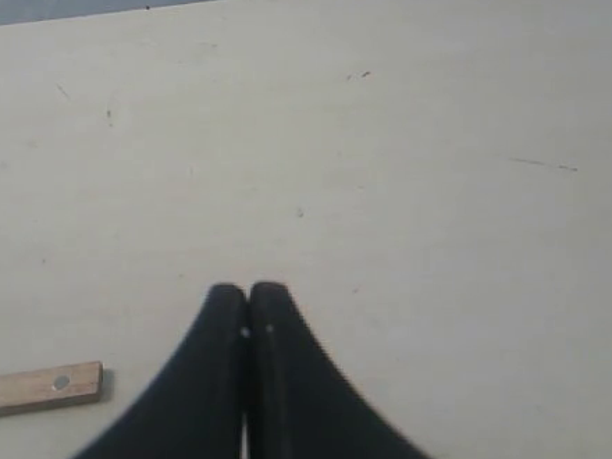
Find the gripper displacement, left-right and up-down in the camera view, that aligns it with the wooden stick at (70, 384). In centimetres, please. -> Left: 8.3 cm, then down: 14.2 cm
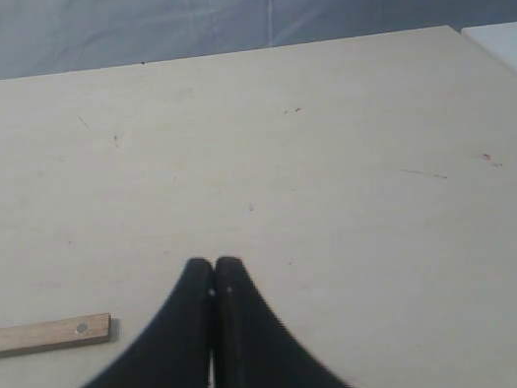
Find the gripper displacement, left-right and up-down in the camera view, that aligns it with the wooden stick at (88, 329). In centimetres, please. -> Left: 8.3 cm, then down: 14.2 cm
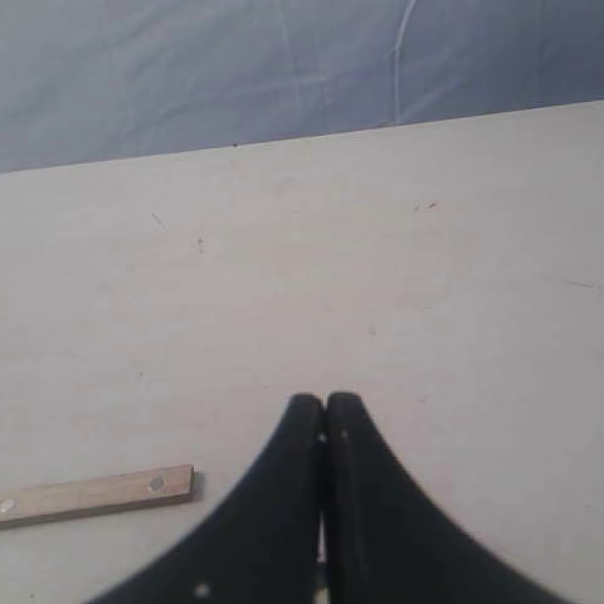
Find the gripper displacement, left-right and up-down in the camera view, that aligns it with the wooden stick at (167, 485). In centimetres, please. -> Left: 8.1 cm, then down: 14.3 cm
